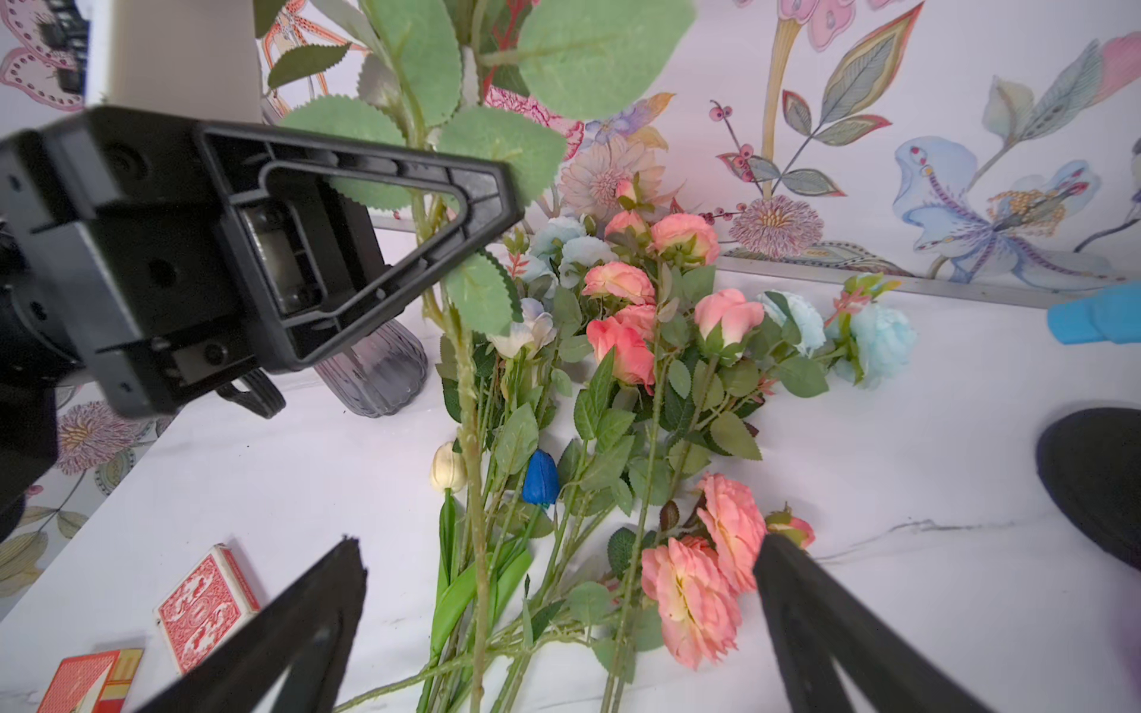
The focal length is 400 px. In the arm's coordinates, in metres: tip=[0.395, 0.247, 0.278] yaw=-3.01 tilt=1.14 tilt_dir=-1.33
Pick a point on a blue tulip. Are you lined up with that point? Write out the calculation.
Blue tulip: pixel (541, 478)
Going straight down, the gripper lands at: (633, 642)
Error right in the picture ≈ -0.067 m
Error up in the picture ≈ 0.109 m
Picture right, in the arm's axes = (cos(yaw), sin(yaw)) = (cos(-3.01), sin(-3.01)) = (-0.991, -0.131)
Picture up, in the arm's axes = (-sin(yaw), cos(yaw)) = (0.131, -0.991)
Move = error right × picture right + error up × picture up = -0.067 × (-0.991, -0.131) + 0.109 × (0.131, -0.991) = (0.081, -0.099) m
Goal = tip + move = (0.395, 0.247) + (0.081, -0.099) = (0.476, 0.148) m
Distance to move = √(0.081² + (-0.099)²) = 0.128 m
Lined up (within 0.02 m)? 0.128 ≥ 0.02, so no
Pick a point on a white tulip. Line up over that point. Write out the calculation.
White tulip: pixel (447, 469)
Going straight down, the gripper lands at: (633, 642)
Error right in the picture ≈ -0.158 m
Error up in the picture ≈ 0.123 m
Picture right, in the arm's axes = (cos(yaw), sin(yaw)) = (cos(-3.01), sin(-3.01)) = (-0.991, -0.131)
Picture up, in the arm's axes = (-sin(yaw), cos(yaw)) = (0.131, -0.991)
Move = error right × picture right + error up × picture up = -0.158 × (-0.991, -0.131) + 0.123 × (0.131, -0.991) = (0.173, -0.101) m
Goal = tip + move = (0.395, 0.247) + (0.173, -0.101) = (0.568, 0.146) m
Distance to move = √(0.173² + (-0.101)²) = 0.200 m
Lined up before moving (within 0.02 m)? 0.200 ≥ 0.02, so no
